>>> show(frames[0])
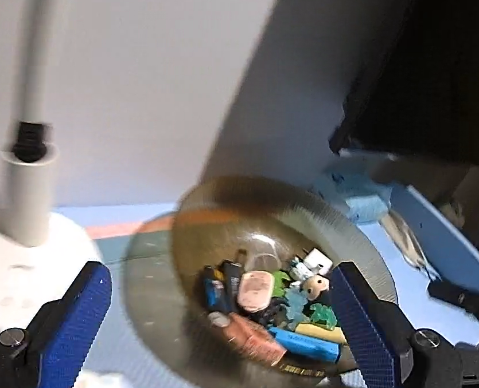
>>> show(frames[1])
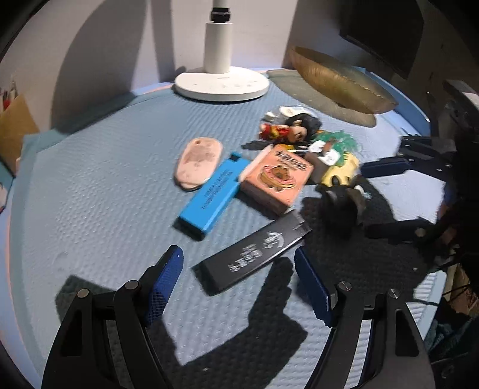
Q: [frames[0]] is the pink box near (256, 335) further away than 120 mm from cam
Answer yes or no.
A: yes
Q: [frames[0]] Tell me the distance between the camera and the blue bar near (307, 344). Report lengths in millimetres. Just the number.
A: 325
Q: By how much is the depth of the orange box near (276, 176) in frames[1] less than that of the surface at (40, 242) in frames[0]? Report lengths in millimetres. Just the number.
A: 165
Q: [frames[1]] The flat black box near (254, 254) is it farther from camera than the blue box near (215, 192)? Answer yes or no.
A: no
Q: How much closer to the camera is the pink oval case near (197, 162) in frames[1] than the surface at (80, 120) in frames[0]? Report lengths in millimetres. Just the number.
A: 181
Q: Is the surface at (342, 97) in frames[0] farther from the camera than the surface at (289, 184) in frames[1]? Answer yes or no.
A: yes
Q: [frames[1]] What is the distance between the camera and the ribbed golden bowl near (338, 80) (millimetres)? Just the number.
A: 214
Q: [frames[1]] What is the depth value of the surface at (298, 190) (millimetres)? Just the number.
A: 134
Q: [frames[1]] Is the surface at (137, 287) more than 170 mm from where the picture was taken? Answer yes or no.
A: no
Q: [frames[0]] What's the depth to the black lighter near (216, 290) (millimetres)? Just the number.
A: 341
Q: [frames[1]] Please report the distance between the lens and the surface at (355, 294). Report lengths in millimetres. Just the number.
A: 61
